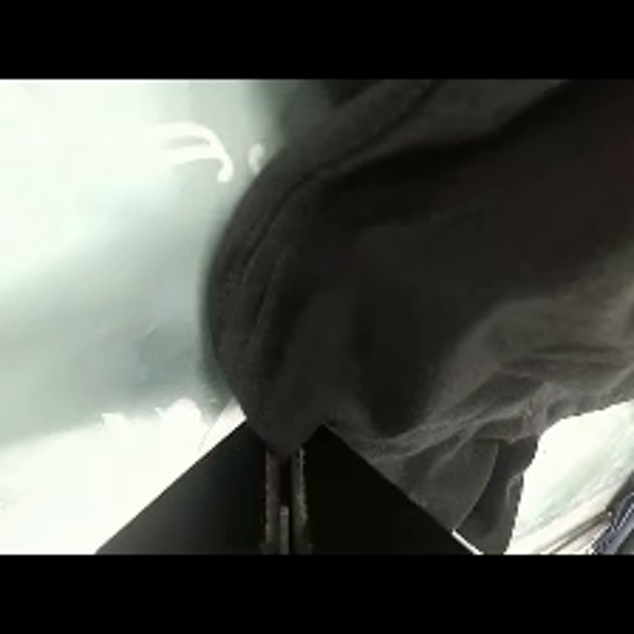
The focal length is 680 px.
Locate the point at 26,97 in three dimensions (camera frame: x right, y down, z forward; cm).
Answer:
(-3.7, -3.2, 9.5)

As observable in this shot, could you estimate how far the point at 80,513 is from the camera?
6.09 inches

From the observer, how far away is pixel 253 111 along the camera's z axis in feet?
0.393

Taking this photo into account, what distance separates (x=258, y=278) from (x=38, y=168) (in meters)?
0.052

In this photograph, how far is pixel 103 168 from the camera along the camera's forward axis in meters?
0.108

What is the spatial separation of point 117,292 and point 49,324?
0.013m

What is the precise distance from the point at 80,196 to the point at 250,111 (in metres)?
0.033

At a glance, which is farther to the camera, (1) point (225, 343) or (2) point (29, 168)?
(1) point (225, 343)

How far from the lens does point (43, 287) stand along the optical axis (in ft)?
0.375

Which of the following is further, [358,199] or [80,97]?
[358,199]

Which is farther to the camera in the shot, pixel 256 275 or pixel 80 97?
pixel 256 275

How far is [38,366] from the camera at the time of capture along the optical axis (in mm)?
123

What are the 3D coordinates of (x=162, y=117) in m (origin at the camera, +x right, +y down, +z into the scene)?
(-0.021, -0.034, 0.109)

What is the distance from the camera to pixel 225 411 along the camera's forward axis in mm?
167

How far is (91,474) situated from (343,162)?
0.086 meters

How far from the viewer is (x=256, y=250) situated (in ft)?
0.452

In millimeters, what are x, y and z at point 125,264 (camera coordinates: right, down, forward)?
(-30, -11, 122)

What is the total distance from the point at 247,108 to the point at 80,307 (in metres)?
0.046

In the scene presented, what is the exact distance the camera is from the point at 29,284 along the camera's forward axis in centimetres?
11.2

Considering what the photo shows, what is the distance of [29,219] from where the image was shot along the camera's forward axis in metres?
0.106

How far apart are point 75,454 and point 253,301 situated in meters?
0.049
